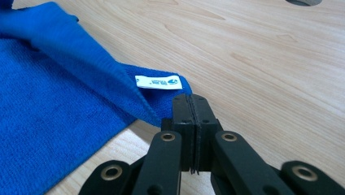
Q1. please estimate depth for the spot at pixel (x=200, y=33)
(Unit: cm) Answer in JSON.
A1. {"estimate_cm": 20.9}

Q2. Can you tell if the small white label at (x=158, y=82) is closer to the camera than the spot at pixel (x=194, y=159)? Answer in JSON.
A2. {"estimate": false}

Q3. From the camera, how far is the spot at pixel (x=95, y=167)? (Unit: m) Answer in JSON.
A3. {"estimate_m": 0.129}

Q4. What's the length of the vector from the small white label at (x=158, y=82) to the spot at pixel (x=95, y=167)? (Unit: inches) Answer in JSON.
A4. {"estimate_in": 3.1}

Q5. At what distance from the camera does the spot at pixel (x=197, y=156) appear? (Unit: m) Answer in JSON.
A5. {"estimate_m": 0.079}

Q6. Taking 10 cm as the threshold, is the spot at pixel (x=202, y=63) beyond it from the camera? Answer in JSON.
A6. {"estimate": true}

